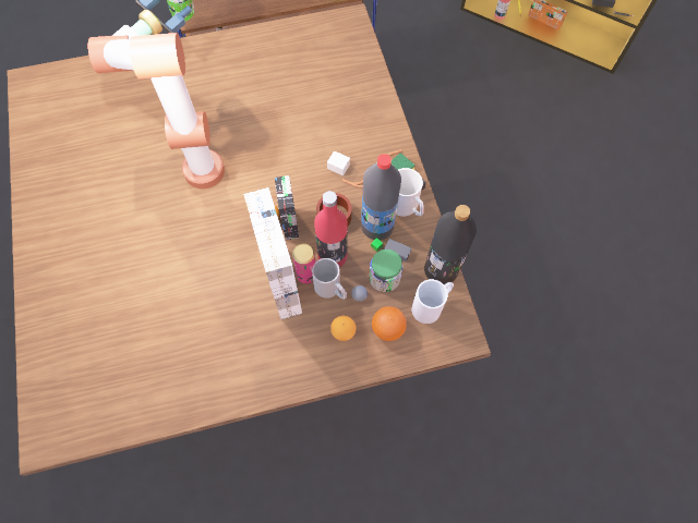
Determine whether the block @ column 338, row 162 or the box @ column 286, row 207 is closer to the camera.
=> The box.
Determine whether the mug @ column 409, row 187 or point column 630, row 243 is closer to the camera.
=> The mug @ column 409, row 187.
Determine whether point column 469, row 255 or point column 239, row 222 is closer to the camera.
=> Point column 239, row 222.
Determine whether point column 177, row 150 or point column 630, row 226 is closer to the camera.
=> Point column 177, row 150.
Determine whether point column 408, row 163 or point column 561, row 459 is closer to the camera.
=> Point column 408, row 163.
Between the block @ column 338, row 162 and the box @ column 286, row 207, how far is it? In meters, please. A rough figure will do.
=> About 0.3 meters.
